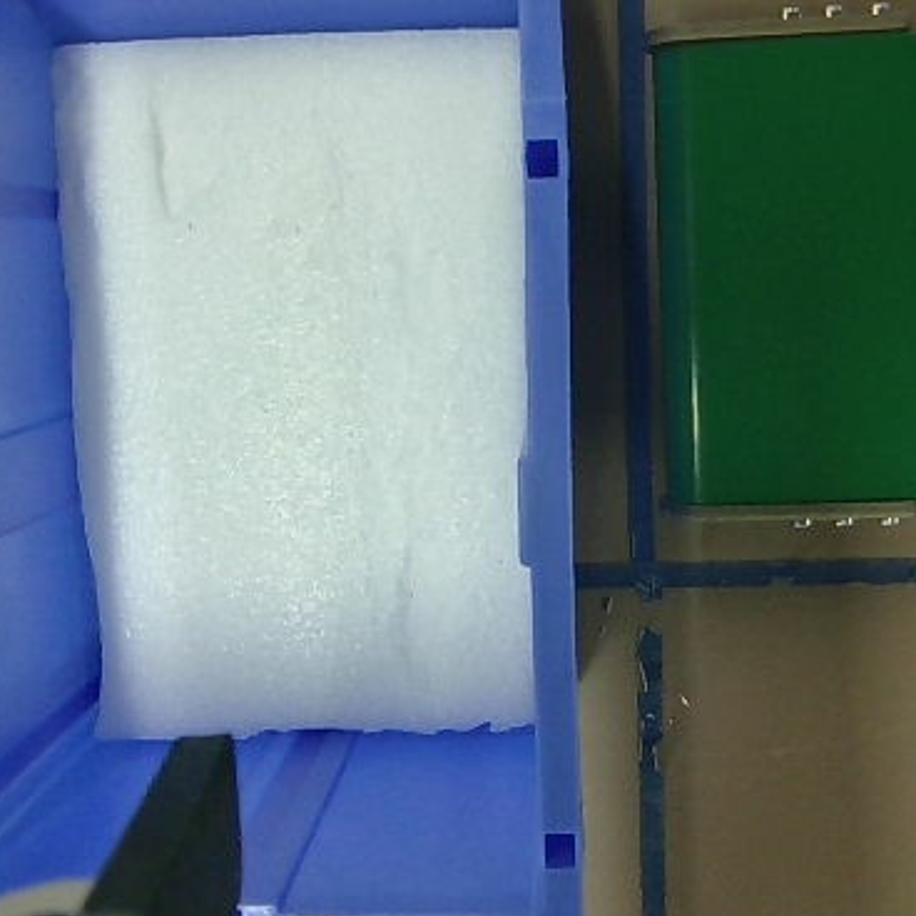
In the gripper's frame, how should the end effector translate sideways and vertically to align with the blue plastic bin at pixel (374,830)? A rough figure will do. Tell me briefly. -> Move the gripper 5 cm left and 12 cm down.
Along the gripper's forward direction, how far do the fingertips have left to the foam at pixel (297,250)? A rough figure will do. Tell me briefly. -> Still 27 cm.
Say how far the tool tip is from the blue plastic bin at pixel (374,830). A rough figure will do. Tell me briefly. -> Distance is 24 cm.
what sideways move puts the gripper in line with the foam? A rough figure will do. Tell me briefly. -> Something like 8 cm left.
